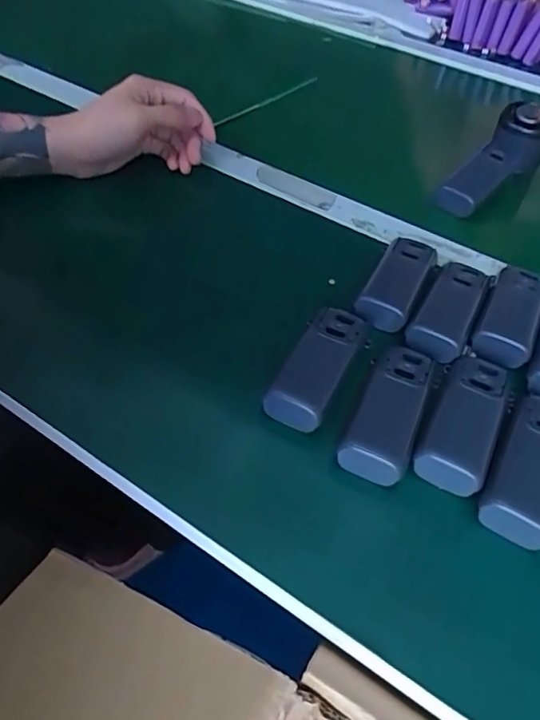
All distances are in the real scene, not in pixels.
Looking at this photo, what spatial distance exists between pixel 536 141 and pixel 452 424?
1.190 feet

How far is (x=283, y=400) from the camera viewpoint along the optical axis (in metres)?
0.334

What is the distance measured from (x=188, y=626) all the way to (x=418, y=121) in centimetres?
95.4

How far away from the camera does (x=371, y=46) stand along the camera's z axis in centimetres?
81.6

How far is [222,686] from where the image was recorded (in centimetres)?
26.8

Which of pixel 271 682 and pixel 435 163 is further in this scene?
pixel 435 163

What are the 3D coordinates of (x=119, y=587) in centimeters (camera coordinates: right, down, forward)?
(-9.4, 14.2, 33.7)

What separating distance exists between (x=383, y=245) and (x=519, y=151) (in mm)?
206

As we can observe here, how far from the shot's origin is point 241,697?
260 millimetres

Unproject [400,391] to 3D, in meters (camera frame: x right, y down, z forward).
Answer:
(0.084, 0.020, 0.346)

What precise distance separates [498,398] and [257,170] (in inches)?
13.04

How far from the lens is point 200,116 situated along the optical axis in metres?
0.505

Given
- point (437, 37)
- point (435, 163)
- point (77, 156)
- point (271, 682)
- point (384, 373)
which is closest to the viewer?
point (271, 682)

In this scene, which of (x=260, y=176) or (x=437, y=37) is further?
(x=437, y=37)

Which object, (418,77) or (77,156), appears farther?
(418,77)

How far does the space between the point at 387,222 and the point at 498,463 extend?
0.253 metres

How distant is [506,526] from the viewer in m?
0.300

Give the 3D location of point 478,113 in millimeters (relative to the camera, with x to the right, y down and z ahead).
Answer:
(338, -400, 877)

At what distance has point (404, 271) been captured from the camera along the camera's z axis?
0.421 metres

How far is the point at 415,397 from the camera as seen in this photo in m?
0.345

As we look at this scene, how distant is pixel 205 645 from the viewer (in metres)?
0.288

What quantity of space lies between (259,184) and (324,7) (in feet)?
1.499

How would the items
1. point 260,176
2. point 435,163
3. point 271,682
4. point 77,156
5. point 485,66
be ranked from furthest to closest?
point 435,163
point 485,66
point 260,176
point 77,156
point 271,682
